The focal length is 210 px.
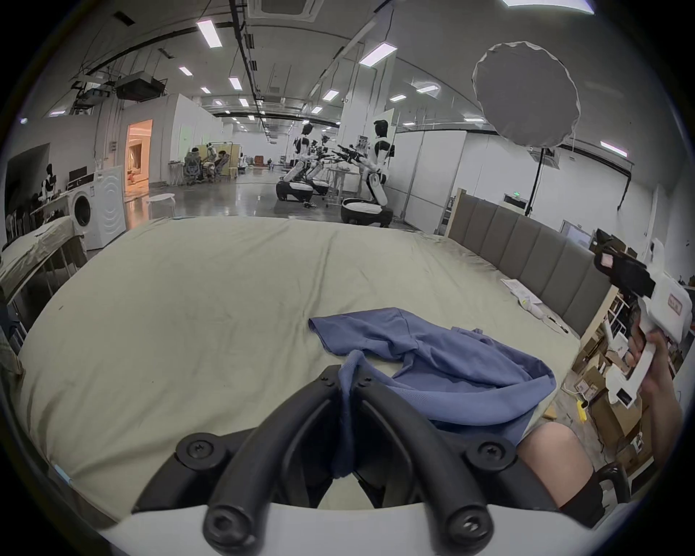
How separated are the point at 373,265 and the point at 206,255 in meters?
0.539

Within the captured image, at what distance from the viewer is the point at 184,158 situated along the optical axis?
4.138 m

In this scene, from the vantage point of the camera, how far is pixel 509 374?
294 millimetres

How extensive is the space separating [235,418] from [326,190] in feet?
17.311

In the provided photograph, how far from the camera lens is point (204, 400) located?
201mm

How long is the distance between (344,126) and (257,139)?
11.147ft

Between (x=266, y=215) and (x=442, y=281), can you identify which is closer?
(x=442, y=281)

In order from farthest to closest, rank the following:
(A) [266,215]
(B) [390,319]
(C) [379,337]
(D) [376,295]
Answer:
(A) [266,215]
(D) [376,295]
(B) [390,319]
(C) [379,337]

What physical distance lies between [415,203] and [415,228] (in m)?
0.452

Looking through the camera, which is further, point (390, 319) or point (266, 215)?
point (266, 215)

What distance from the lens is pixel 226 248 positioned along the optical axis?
59.6 cm

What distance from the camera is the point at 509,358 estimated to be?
0.339 m

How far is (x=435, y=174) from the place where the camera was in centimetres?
281.7

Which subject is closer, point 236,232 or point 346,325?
point 346,325

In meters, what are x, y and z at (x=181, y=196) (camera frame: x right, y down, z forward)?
(-3.897, -1.937, 3.516)

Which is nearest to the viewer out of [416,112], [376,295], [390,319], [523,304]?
[390,319]

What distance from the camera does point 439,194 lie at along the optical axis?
2.778 m

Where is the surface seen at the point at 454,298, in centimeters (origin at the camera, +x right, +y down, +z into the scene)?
(33.8, 6.0, 59.4)

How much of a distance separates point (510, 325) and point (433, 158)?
324.0 cm

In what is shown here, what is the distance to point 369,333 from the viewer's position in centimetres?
36.9

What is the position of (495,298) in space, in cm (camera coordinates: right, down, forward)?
(56.8, 7.3, 65.5)

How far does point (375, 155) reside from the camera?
7.750 ft

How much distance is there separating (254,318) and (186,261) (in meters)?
0.340
